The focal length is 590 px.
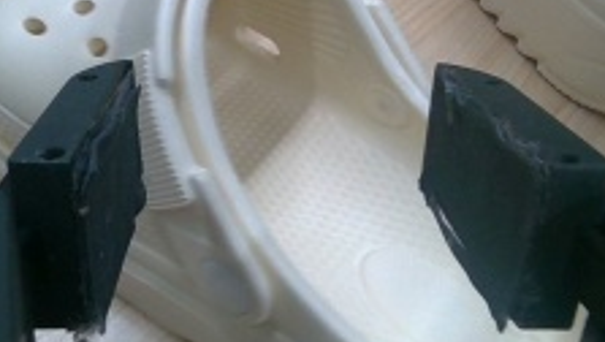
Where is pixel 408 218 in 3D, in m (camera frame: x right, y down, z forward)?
(0.032, 0.014, 0.187)

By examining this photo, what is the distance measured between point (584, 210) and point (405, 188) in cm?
10.9

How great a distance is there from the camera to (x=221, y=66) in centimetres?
20.6

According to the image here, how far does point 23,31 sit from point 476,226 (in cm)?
14.3

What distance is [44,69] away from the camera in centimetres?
16.7

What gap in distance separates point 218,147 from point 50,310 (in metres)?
0.062

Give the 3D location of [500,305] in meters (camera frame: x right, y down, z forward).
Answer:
(0.028, 0.019, 0.090)

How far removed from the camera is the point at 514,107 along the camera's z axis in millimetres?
94

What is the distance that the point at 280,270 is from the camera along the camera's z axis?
137mm

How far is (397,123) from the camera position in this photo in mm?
184

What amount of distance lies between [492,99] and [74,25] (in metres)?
0.129

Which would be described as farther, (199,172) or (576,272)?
(199,172)

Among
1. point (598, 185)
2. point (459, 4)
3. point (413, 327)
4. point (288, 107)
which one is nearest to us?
point (598, 185)

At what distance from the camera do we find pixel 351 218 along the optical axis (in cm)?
18.7

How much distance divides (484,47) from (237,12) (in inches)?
5.61

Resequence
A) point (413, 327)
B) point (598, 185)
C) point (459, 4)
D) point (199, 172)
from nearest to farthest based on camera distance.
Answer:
1. point (598, 185)
2. point (199, 172)
3. point (413, 327)
4. point (459, 4)

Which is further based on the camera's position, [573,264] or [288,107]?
[288,107]

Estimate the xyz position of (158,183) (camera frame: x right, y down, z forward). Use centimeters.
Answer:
(-3.4, 0.3, 13.6)

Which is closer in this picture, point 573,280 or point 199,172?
point 573,280

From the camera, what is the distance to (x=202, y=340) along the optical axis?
0.179 metres

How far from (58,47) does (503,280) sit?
0.139 m

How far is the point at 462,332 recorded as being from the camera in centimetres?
17.4

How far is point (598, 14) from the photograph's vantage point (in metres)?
0.254
